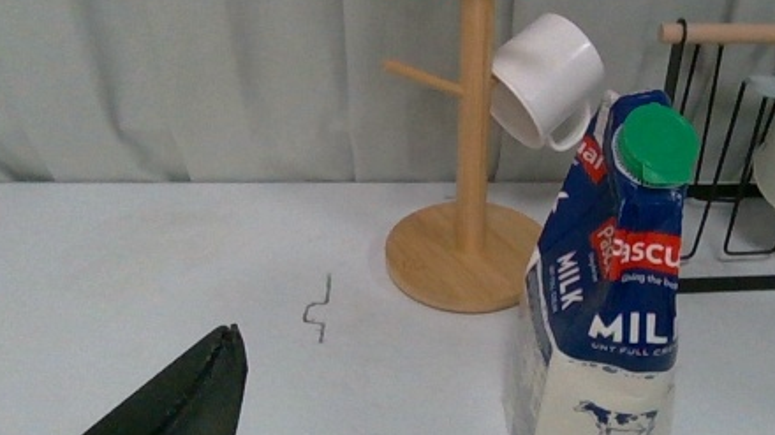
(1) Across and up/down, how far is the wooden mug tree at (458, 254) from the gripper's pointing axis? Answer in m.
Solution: Aligning the claw with the wooden mug tree at (458, 254) in the gripper's frame takes 0.006 meters left and 0.238 meters down.
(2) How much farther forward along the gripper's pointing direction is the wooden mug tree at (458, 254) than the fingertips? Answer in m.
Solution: The wooden mug tree at (458, 254) is 0.352 meters ahead.
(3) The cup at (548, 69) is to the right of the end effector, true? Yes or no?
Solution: Yes
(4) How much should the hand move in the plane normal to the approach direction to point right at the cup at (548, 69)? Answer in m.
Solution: The alignment correction needed for the cup at (548, 69) in the tool frame is 0.052 meters right and 0.096 meters down.
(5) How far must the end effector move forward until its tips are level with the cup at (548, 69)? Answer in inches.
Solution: Something like 14.2 inches.
